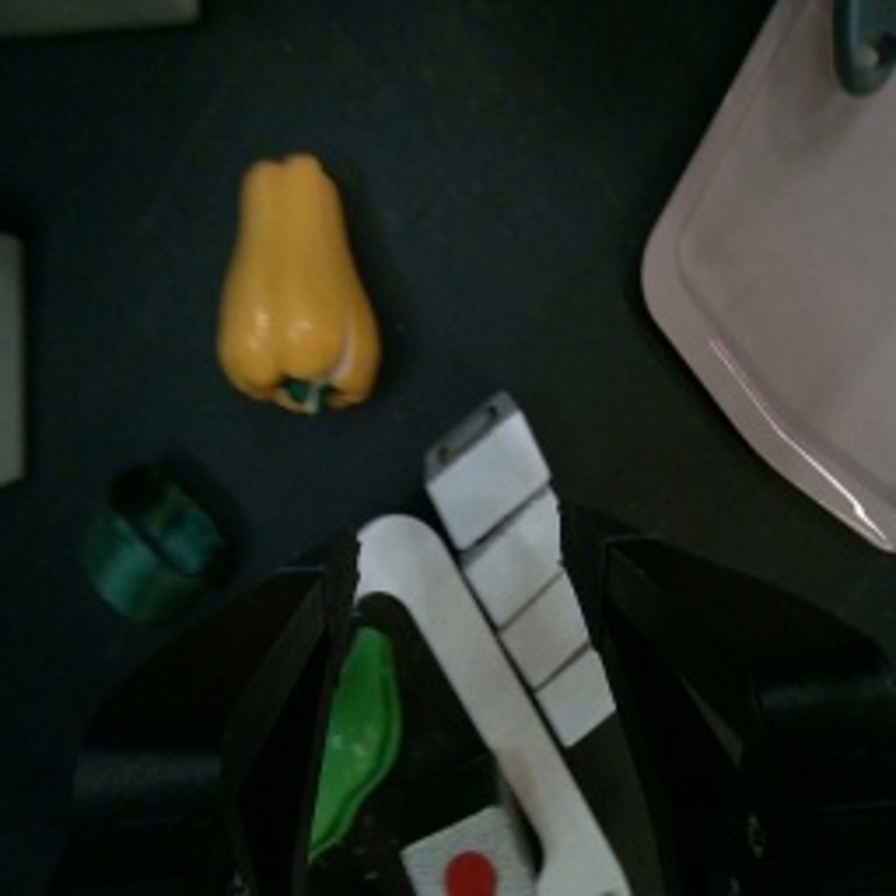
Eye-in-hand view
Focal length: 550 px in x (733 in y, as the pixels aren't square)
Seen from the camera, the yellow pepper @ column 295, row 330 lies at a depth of 16.4 centimeters.
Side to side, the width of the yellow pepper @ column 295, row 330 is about 4.1 centimeters.
